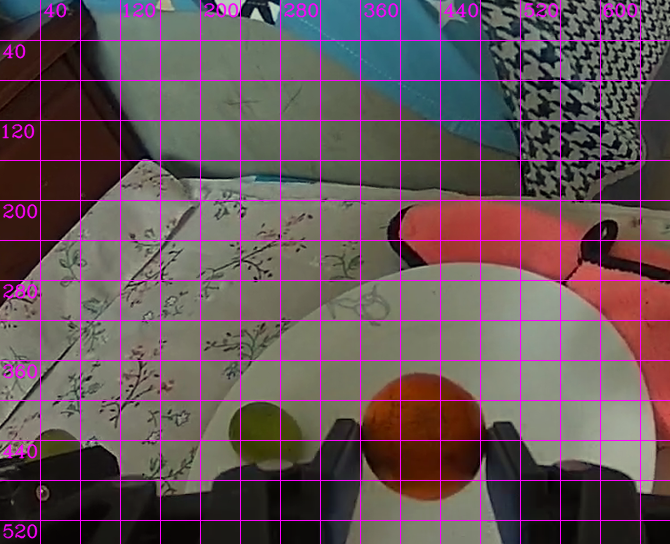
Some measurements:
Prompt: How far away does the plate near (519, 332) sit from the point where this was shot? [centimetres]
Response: 27.4 cm.

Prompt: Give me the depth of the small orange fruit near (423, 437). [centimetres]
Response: 13.1 cm or so.

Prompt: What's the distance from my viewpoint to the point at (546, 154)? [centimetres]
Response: Maybe 46.0 cm.

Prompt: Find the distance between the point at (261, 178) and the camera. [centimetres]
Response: 48.9 cm.

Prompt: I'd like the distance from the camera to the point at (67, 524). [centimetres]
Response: 8.2 cm or so.

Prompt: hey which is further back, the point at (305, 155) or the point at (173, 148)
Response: The more distant is the point at (173, 148).

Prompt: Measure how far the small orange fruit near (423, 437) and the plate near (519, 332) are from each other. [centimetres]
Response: Just about 15.6 cm.

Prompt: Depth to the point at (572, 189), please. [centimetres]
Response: It's 50.5 cm away.

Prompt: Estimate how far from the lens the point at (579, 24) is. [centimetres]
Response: It's about 48.7 cm away.

